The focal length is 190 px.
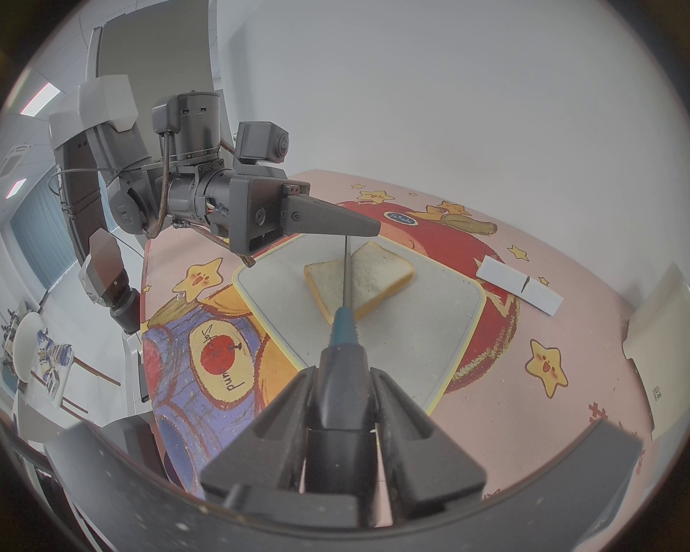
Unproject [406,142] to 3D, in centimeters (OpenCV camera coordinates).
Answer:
(14.8, -31.5, 37.2)

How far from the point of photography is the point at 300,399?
0.06 m

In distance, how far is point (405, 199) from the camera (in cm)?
38.0

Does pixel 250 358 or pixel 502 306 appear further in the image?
pixel 502 306

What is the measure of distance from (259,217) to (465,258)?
0.836 ft

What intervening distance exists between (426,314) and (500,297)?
4.21 inches

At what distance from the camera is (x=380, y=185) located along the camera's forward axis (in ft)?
1.48

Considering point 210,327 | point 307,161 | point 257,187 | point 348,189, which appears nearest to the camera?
point 257,187

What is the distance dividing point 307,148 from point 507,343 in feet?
2.50

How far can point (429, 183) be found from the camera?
0.39 meters

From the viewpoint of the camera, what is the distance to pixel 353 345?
0.256ft

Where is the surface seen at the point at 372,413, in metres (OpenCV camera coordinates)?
(0.011, 0.052, 0.061)

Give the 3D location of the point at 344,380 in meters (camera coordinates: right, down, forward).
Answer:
(0.000, 0.040, 0.066)

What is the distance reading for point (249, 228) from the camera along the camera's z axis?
103mm

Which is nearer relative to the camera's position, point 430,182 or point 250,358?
point 250,358

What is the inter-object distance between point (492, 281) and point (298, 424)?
0.24m

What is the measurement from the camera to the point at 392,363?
13.7cm

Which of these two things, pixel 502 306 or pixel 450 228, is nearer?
pixel 502 306

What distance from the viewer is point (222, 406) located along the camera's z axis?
11.3 cm

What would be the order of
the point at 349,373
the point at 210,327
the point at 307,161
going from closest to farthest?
the point at 349,373, the point at 210,327, the point at 307,161

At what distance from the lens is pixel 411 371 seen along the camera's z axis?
131mm

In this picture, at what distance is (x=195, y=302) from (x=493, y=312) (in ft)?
1.13

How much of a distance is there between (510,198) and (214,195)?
18.64 inches
